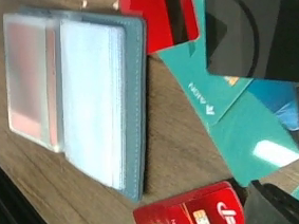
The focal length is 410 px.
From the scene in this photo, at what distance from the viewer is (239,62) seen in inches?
6.80

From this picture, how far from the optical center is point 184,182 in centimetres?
21.8

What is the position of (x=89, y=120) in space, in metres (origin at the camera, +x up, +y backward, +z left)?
(-0.005, -0.255, 0.037)

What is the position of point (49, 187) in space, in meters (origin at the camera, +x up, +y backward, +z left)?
(-0.062, -0.345, 0.084)

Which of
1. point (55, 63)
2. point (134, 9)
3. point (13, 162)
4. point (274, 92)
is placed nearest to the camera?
point (274, 92)

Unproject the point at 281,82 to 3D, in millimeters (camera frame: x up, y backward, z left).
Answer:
(12, -163, -49)

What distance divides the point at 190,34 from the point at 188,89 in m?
0.026

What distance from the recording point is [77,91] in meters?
0.258

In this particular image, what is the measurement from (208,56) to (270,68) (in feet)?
0.100

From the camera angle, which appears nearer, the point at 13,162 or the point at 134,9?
the point at 134,9

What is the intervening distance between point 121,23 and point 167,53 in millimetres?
35

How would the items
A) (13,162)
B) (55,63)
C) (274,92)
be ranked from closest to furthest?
1. (274,92)
2. (55,63)
3. (13,162)

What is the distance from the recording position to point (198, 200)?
0.681 feet

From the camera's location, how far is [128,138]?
0.236 m

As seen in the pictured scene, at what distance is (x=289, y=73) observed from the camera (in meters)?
0.157

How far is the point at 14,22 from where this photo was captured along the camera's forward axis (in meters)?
0.290

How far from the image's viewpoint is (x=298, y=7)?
14.9 centimetres

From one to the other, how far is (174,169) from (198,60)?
0.062 meters

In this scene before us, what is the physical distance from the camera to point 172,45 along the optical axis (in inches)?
7.90

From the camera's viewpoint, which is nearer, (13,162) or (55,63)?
(55,63)

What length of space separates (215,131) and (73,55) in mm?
106

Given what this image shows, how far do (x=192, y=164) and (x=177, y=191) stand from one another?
0.072 feet

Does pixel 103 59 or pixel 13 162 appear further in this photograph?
pixel 13 162
